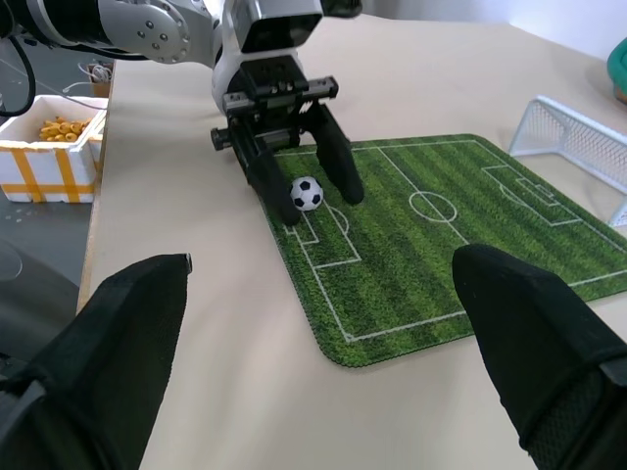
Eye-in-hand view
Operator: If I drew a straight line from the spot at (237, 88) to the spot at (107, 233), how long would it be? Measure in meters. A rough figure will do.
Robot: 0.12 meters.
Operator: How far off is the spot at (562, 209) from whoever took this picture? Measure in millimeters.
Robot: 295 millimeters.
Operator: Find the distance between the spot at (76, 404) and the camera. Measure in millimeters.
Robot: 54 millimeters.
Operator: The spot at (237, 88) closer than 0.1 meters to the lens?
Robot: No.
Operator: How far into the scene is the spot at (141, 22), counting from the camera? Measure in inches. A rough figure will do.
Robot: 11 inches.
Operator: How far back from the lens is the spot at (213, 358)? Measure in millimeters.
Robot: 174 millimeters.
